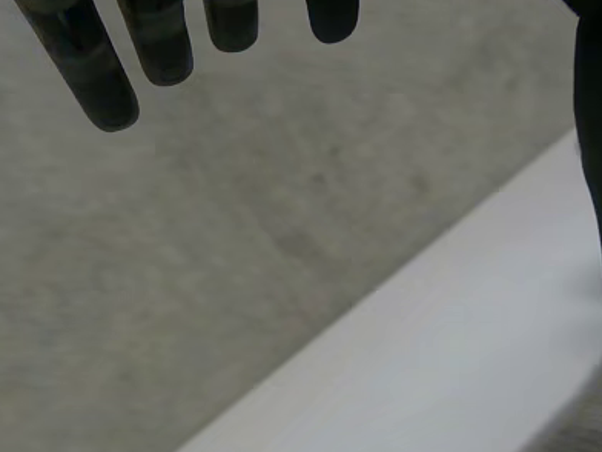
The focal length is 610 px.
How far is the spot at pixel column 332, row 423 from me, looking through this camera (inches)? Just the number. 20.6
Along the viewing direction, how far away is the spot at pixel column 5, row 243 (inches)? Just the number. 24.5
Please report the distance between the lens and the spot at pixel column 264, row 422. (Unit: inches) Just the number. 23.8
If you stretched a string from the spot at pixel column 344, row 126 straight to the spot at pixel column 507, row 94, how long would it be (inches)? Just the number. 9.8
How much distance separates the camera from the spot at pixel column 344, row 126 (inches)? Just the number. 29.2
which is nearer, the spot at pixel column 507, row 94 or the spot at pixel column 60, row 295 spot at pixel column 60, row 295
How much distance lies between the spot at pixel column 60, row 295 and the spot at pixel column 89, row 332, point to point (inches)? Just the number. 1.9
